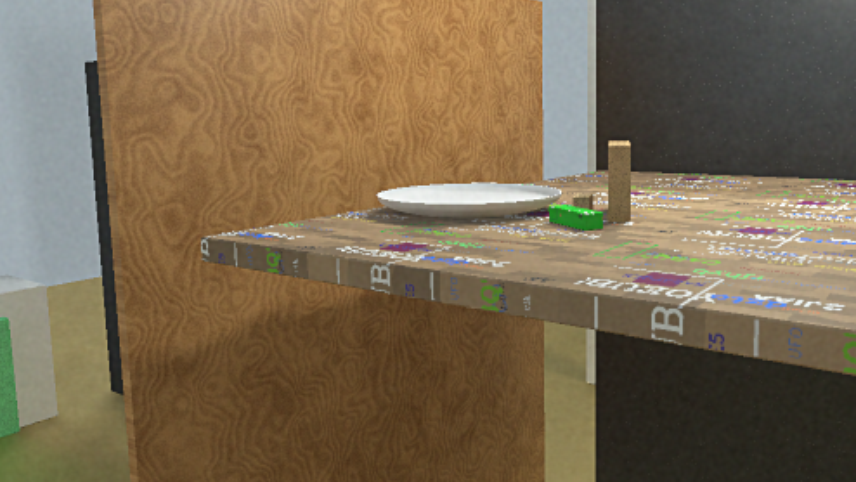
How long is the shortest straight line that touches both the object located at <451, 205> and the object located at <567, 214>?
2.6 cm
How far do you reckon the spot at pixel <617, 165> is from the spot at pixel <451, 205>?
21.6 cm
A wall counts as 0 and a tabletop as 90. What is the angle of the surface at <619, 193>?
0 deg
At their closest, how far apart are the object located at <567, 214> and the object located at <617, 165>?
3.6 cm
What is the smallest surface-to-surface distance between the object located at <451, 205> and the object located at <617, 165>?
6.6 cm
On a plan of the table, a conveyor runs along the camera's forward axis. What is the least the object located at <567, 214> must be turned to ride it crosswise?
69 deg
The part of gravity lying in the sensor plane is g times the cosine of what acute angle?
10 deg
